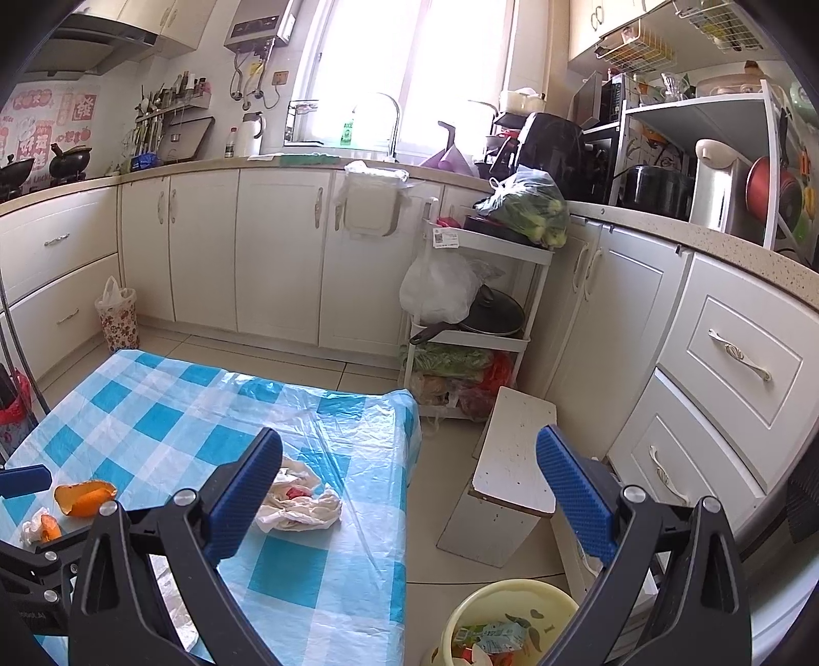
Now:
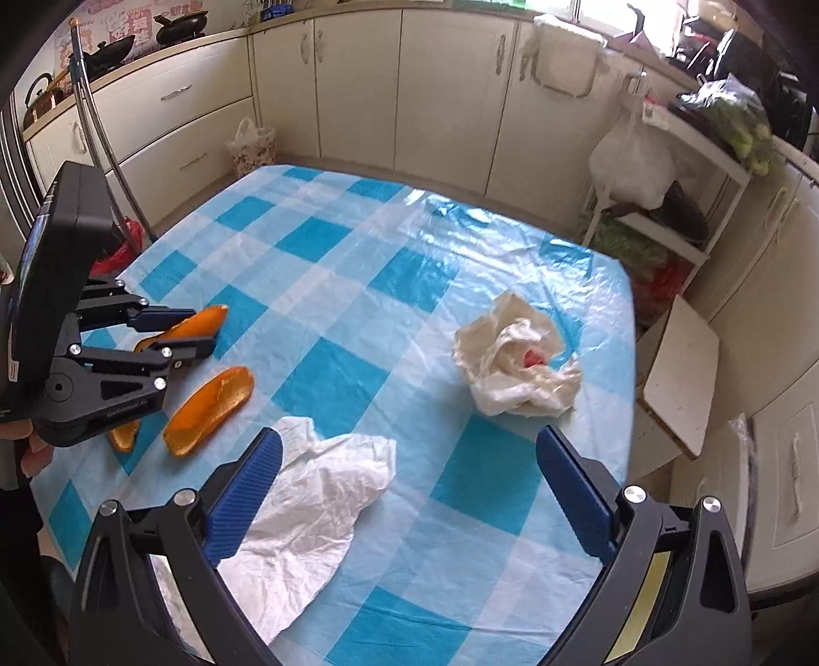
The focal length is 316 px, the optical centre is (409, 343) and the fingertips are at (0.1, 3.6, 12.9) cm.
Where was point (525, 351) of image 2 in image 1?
[288, 489]
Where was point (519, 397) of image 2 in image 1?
[278, 519]
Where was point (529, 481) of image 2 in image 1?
[314, 572]
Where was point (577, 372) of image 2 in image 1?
[329, 496]
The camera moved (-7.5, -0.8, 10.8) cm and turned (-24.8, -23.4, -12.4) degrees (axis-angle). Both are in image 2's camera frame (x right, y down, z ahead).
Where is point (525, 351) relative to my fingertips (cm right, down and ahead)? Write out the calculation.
In image 1: (288, 489)
Lens distortion: too large to triangulate
Depth: about 17.1 cm
Right of the camera: about 6.6 cm
Down from the camera: about 0.5 cm
Offset = (right, down, depth) - fingertips = (6.6, 0.5, 17.1) - (0.1, 3.6, 12.9) = (6.5, -3.1, 4.2) cm
Would closing now pinch that exact spot? no
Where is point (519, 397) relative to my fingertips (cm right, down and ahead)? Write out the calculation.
In image 1: (278, 519)
Lens distortion: too large to triangulate
Depth: about 14.6 cm
Right of the camera: about 5.4 cm
Down from the camera: about 2.6 cm
Offset = (right, down, depth) - fingertips = (5.4, 2.6, 14.6) - (0.1, 3.6, 12.9) = (5.3, -1.0, 1.7) cm
Would closing now pinch that exact spot? no
